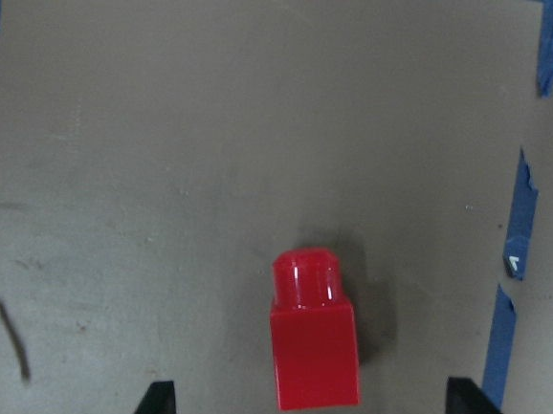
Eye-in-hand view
The arm's lateral step to align the jaws with the red block near 313,315 is 2 mm right.
In this camera frame, the fingers aim at the red block near 313,315 once they move up.
